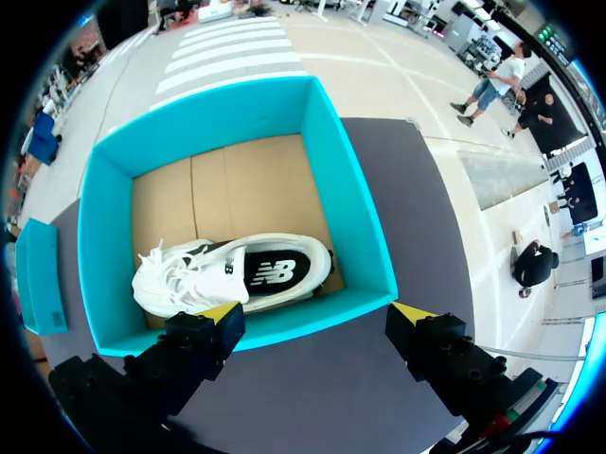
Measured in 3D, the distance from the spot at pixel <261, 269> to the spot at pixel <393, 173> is 12.2 inches.
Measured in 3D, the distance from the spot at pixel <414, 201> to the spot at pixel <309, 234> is 9.0 inches.
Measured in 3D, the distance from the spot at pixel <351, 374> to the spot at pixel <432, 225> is 13.0 inches.
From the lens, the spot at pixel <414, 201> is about 14.6 inches away.
